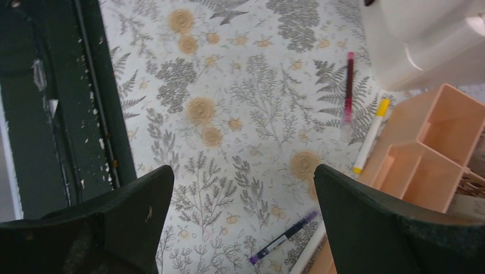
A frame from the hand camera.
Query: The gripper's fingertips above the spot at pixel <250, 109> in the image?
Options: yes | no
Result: no
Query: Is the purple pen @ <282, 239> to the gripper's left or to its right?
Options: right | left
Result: right
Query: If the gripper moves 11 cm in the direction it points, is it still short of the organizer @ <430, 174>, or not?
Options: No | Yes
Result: No
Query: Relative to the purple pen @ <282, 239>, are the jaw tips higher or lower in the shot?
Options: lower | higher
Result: higher
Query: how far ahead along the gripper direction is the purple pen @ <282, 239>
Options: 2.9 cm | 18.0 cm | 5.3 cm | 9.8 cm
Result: 2.9 cm
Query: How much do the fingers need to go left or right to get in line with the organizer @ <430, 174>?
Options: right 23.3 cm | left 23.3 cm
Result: right 23.3 cm
